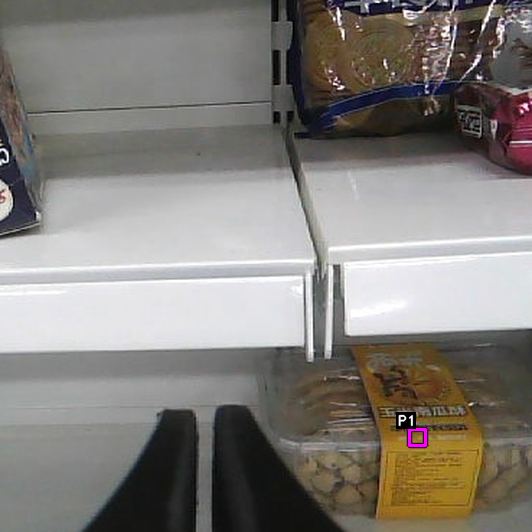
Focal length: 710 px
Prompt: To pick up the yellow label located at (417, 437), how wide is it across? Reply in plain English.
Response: 7.5 cm, roughly.

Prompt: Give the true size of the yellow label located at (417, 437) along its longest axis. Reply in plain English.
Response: Looks like 15.3 cm.

